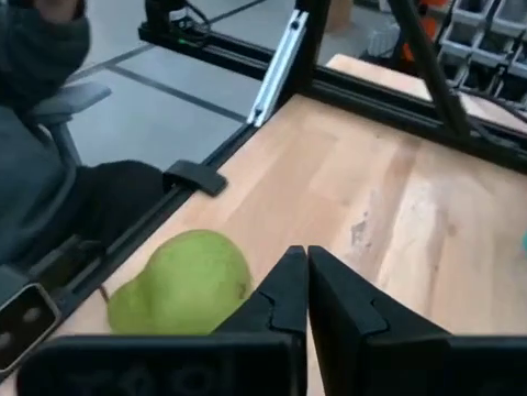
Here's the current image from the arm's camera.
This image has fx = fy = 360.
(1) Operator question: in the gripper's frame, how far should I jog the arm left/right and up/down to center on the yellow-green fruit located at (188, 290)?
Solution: left: 55 millimetres; down: 58 millimetres
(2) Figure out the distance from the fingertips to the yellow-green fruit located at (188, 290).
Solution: 105 millimetres
